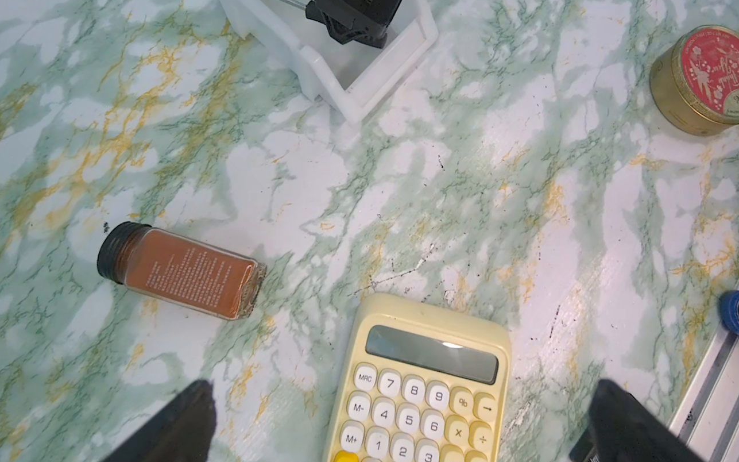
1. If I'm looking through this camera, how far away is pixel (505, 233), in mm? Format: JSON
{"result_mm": 347}
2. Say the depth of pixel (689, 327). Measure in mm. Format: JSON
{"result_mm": 342}
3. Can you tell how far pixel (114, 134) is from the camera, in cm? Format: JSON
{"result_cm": 34.5}
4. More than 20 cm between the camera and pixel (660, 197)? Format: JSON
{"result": true}
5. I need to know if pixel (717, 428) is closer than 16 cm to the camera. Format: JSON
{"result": false}
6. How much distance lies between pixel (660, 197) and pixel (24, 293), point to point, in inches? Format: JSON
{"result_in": 21.9}
